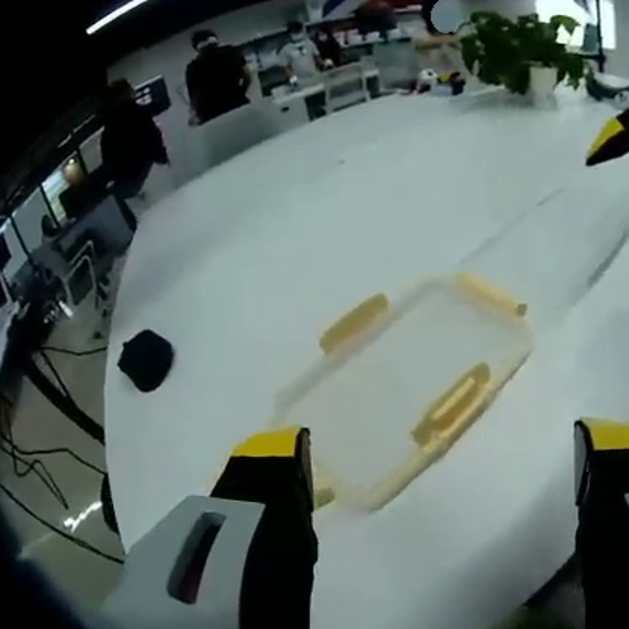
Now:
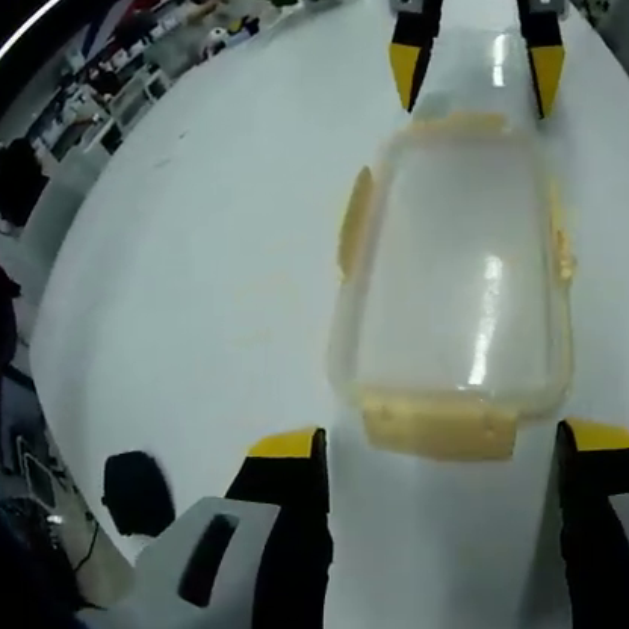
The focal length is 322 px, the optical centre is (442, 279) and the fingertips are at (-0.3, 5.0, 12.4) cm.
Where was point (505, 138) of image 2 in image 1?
[509, 324]
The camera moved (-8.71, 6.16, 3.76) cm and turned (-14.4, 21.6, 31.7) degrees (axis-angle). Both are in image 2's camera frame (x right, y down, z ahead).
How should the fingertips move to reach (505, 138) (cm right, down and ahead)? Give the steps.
Match in image 1: (509, 324)
Lens distortion: noticeable, but triangulation still works here
Corrected for the turn = (509, 324) rotated by (14.4, -21.6, -31.7) degrees = (383, 237)
Disparity in x = 383 - 505 = -122 px
Pixels from centre = 383 - 442 = -59 px
Depth = (focal length · move right - pixels from centre · move ahead) / disparity = (322 · (-8.71) - (-59) · 3.76) / (-122) = (-2804.62 - (-221.84)) / (-122) = -2582.78 / (-122) = 21.2 cm
Right of the camera ≈ 4.5 cm
Down from the camera ≈ -10.0 cm
Offset = (right, down, depth) - fingertips = (4.5, -10.0, 21.2) - (-0.3, 5.0, 12.4) = (4.8, -15.0, 8.8) cm
Between the fingers? no
